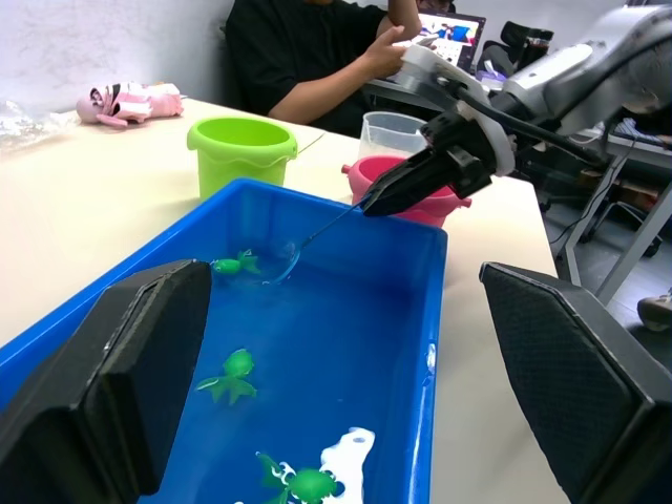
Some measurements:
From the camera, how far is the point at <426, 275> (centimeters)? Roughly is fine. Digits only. 33
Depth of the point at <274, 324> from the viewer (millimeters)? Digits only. 319
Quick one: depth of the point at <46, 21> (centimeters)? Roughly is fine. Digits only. 65
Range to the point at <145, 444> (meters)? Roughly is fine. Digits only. 0.06
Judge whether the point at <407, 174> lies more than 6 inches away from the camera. Yes
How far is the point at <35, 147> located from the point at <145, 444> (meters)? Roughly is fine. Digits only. 0.72
